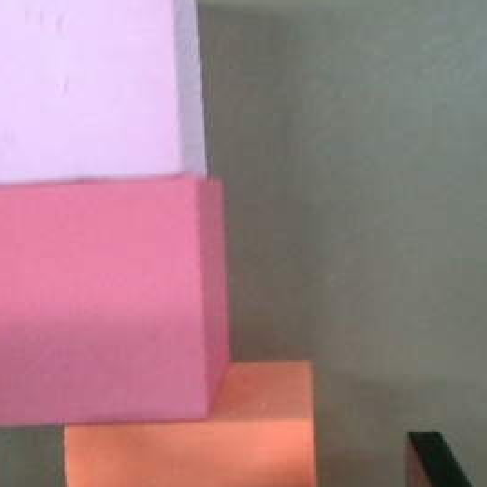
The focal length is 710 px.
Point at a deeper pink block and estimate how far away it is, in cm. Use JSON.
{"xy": [95, 277], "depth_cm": 17.3}
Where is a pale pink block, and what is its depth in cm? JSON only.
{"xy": [64, 44], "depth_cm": 17.4}
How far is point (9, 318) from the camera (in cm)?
17.4
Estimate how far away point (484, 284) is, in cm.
22.5
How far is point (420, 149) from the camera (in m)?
0.227
